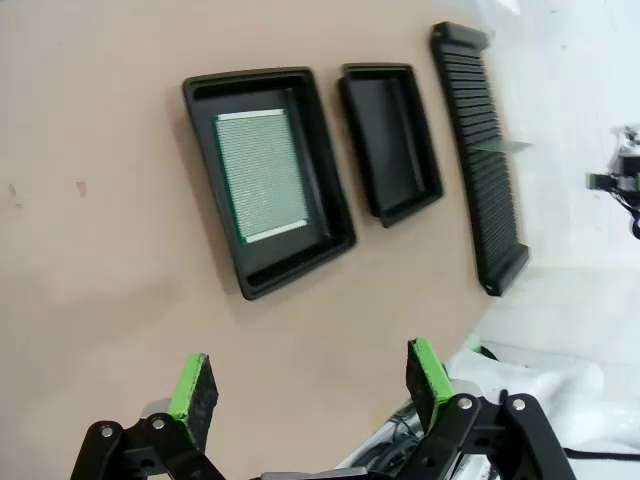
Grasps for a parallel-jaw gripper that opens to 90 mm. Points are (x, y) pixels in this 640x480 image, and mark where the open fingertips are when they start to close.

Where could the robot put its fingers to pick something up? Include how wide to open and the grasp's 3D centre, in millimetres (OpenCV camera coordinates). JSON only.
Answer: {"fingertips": [[193, 199], [234, 186]], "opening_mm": 39, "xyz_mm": [-89, -44, 294]}

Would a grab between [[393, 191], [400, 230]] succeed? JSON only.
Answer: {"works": true}

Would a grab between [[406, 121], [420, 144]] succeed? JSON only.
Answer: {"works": false, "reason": "too_narrow"}

